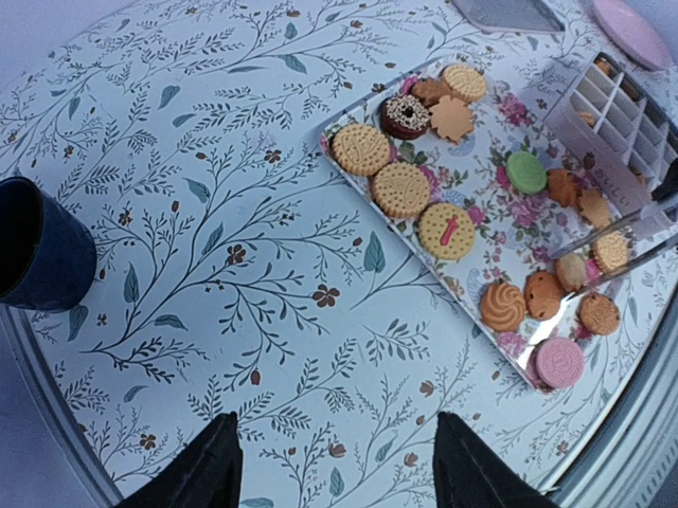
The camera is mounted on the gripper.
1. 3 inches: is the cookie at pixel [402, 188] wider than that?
nope
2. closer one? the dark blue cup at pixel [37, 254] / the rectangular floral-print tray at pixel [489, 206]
The dark blue cup, it seems.
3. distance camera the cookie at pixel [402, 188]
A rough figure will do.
28 centimetres or so.
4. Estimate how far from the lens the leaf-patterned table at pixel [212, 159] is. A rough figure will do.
Roughly 29 centimetres.
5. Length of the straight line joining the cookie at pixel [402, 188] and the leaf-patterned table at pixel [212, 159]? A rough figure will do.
I'd say 16 centimetres.
